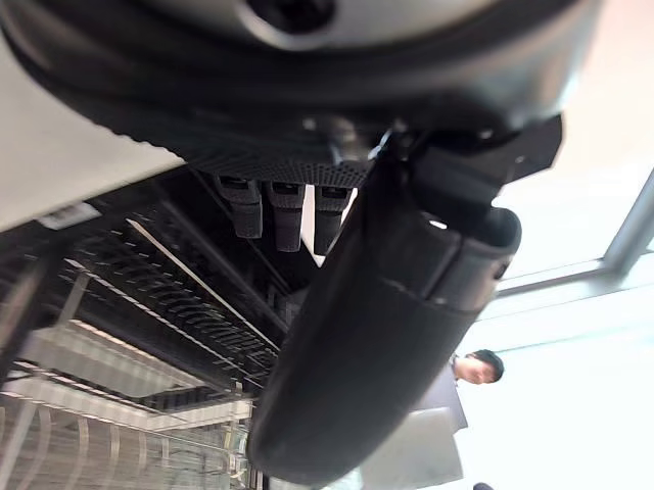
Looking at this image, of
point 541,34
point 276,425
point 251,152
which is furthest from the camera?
point 276,425

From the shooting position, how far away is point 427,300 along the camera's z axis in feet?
0.198

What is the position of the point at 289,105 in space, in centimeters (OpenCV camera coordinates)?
(-0.8, -2.3, 4.7)

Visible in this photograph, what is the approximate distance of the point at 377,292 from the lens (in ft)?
0.203

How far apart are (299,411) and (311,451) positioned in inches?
0.55

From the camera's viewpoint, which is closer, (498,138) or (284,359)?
(498,138)

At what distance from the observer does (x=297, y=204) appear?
0.167 metres

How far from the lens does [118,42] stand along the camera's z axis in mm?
41

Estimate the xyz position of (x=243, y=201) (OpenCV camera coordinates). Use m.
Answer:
(-0.045, -0.026, 0.144)

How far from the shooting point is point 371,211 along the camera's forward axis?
6.3cm

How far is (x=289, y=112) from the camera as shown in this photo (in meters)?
0.048

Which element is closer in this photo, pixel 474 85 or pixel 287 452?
pixel 474 85

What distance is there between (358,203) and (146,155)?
28.0 centimetres

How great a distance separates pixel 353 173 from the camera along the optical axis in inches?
3.39

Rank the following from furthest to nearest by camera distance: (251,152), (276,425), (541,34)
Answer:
1. (276,425)
2. (251,152)
3. (541,34)

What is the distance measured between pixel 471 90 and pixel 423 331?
44 millimetres

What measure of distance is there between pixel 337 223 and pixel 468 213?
0.328ft

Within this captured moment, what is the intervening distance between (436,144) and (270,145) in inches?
1.16

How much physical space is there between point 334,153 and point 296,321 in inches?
1.66

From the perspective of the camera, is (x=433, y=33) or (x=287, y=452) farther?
(x=287, y=452)

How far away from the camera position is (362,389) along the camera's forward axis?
0.234ft

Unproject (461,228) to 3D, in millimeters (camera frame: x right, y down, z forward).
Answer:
(22, -5, 56)

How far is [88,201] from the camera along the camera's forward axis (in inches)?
11.91
